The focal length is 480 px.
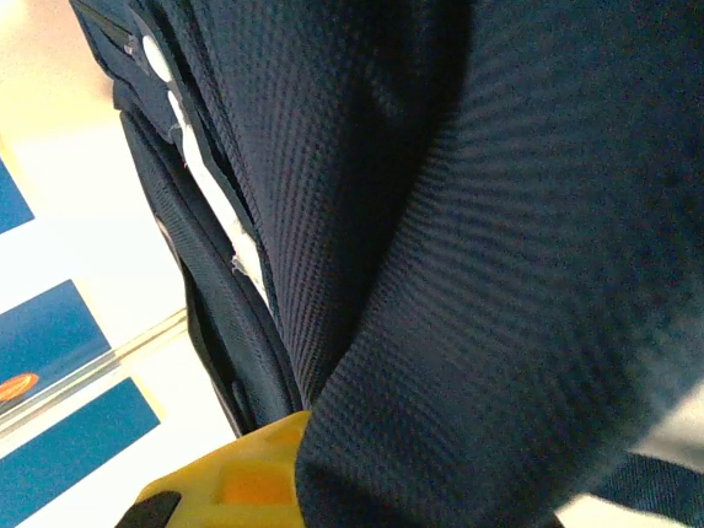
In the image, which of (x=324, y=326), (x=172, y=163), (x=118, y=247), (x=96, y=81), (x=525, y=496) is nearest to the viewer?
(x=525, y=496)

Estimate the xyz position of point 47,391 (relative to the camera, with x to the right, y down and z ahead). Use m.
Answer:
(-0.474, 0.198, 0.726)

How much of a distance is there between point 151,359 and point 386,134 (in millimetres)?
842

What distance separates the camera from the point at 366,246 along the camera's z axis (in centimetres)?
7.5

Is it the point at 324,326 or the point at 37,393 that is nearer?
the point at 324,326

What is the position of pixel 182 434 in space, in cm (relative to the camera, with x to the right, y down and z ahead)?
(-27.4, 27.5, 76.5)

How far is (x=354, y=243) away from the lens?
0.075m

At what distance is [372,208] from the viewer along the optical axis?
0.237ft

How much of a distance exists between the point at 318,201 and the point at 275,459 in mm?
40

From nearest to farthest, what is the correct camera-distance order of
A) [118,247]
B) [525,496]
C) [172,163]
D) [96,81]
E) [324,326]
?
[525,496], [324,326], [172,163], [96,81], [118,247]

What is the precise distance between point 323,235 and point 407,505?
0.040 m

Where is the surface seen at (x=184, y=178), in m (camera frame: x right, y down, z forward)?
(-0.099, -0.051, 0.283)

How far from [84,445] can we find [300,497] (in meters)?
0.818

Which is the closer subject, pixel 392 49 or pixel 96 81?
pixel 392 49

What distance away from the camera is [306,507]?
2.36 inches

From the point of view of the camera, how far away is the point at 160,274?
0.706 metres

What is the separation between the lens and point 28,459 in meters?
0.699

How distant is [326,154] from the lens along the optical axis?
2.71 inches

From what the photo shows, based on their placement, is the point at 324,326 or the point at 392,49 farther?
the point at 324,326

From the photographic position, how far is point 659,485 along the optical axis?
0.178 metres

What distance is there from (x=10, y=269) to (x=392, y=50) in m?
0.563

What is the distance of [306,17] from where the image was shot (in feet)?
0.202
